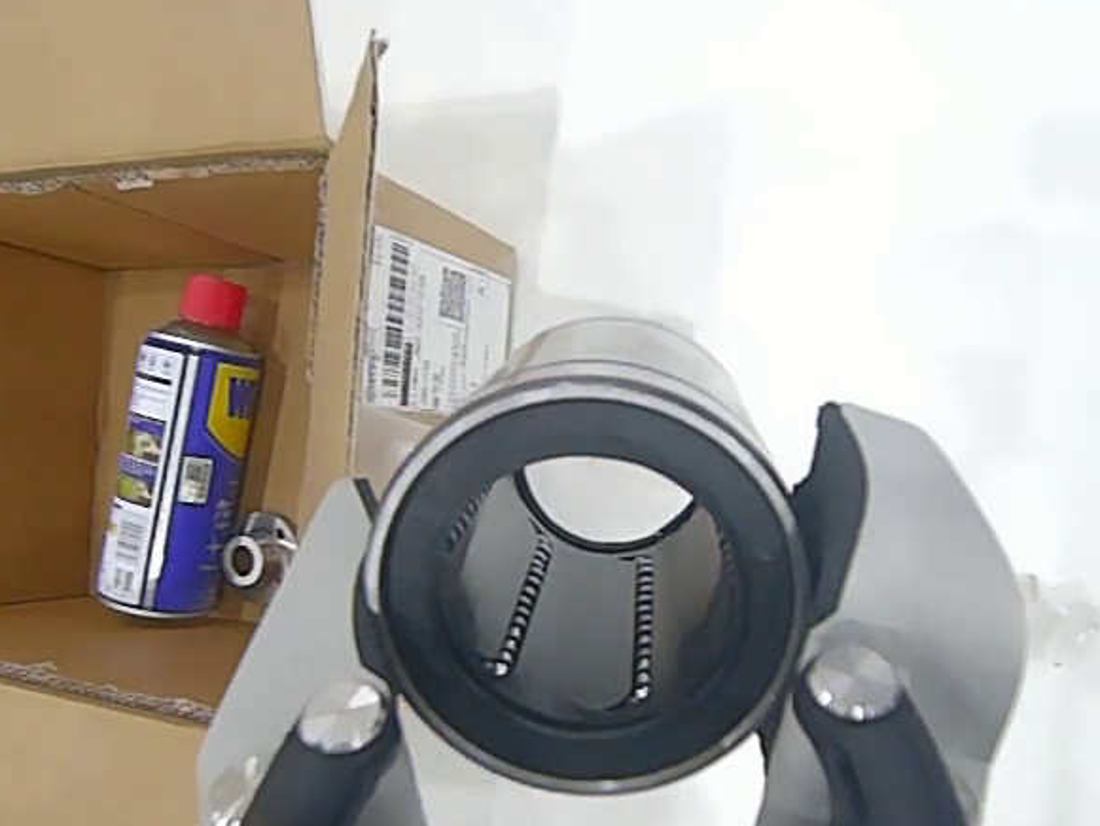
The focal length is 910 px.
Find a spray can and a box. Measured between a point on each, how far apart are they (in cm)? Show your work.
Spray can: at (197, 377), depth ≈ 49.3 cm
Box: at (70, 65), depth ≈ 36.8 cm
Gap in the image plane ≈ 11.5 cm
Depth gap = 49.3 - 36.8 = 12.5 cm
Straight-line distance = √(gap in the image plane² + depth gap²) = √(11.5² + 12.5²) = 17.0 cm
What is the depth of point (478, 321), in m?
0.445
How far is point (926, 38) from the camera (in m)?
0.419
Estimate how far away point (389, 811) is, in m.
0.089
